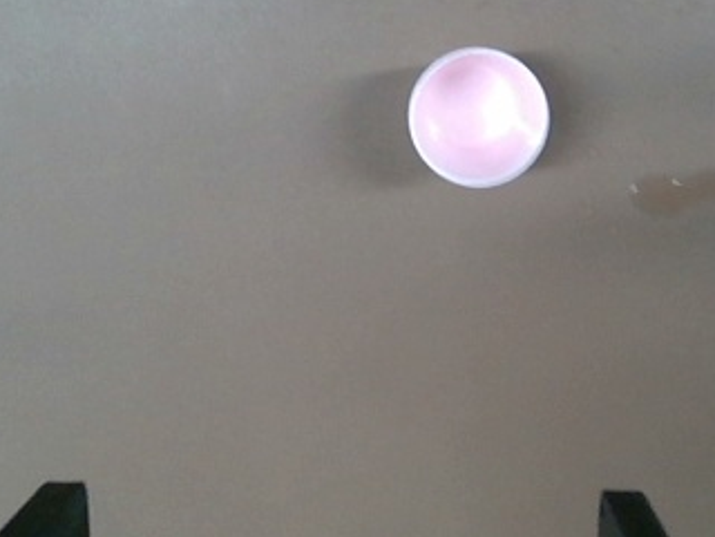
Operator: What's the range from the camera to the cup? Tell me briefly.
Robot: 532 millimeters, roughly.
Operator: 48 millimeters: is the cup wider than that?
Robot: Yes
